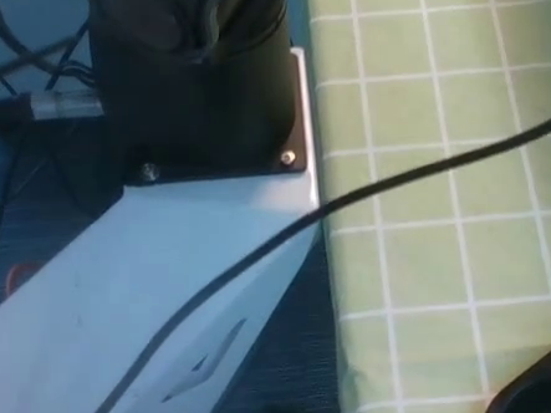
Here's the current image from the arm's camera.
1. Checking: how far is point (34, 397) from my camera right now (cm)?
Looks like 59.6cm.
2. distance camera point (504, 136)
(in cm)
Point (504, 136) sits about 58.2cm away.
3. Is point (121, 179) more distant from the camera than 50cm? Return a boolean.
True
4. is point (433, 14) closer than 30cm to the camera
Return a boolean.
False
5. What's the z-distance of point (0, 352) from the camera (cm)?
The depth is 60.1cm.
6. How far back from the lens is point (198, 241) (cm)?
The depth is 58.8cm.
7. Where along the depth axis is point (481, 239), counting from the camera (cm)?
It's about 54.8cm away.
8. how far apart point (198, 241) and point (481, 239)
(in cm)
~14.6cm
